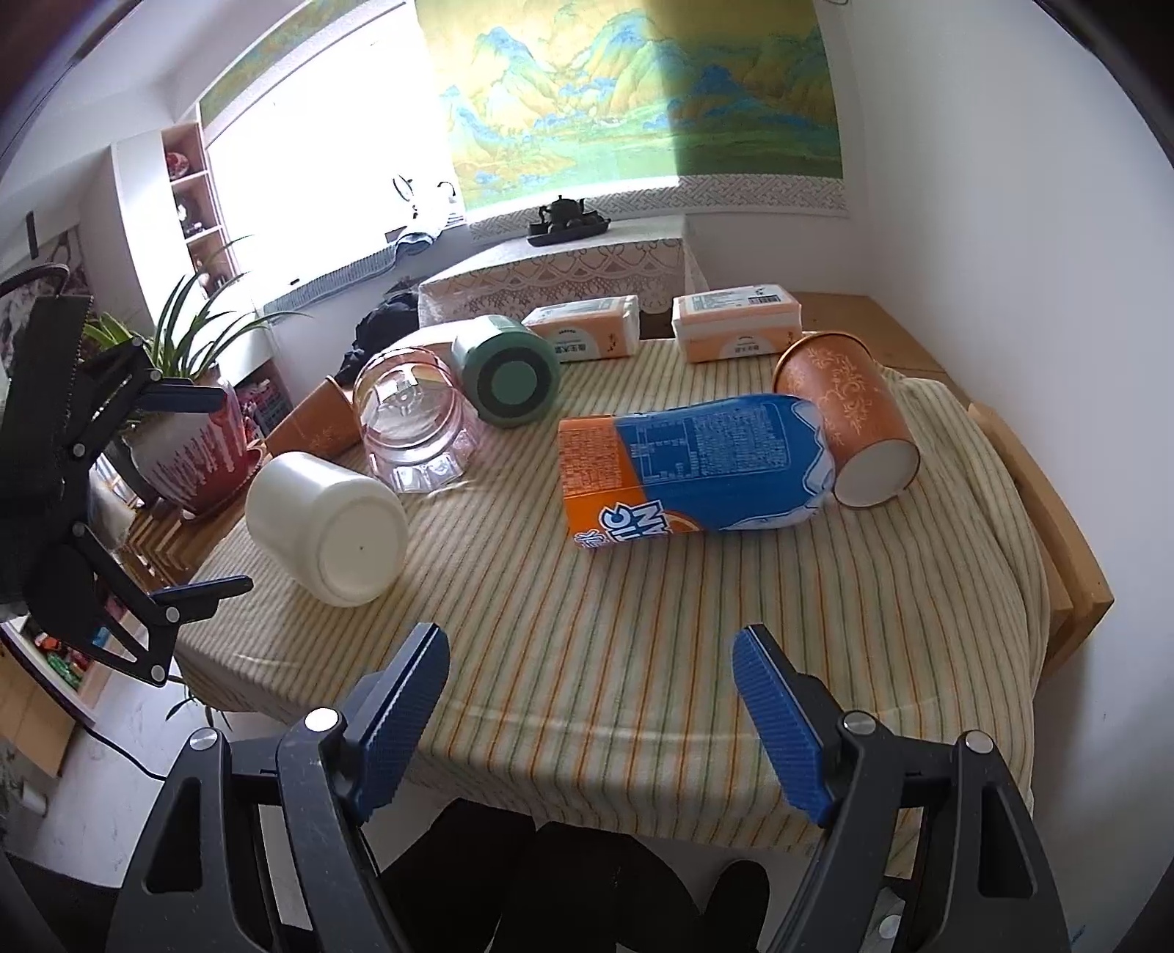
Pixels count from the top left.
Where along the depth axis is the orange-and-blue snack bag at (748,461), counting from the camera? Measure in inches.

Approx. 7.3 inches

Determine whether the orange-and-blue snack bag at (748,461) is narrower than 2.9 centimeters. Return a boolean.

False

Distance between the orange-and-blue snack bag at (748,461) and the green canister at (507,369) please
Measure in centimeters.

Approx. 20.3 centimeters

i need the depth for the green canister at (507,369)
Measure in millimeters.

Approx. 319 millimeters

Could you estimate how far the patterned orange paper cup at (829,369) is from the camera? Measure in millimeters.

Approx. 214 millimeters

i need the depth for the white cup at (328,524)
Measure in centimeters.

Approx. 19.3 centimeters

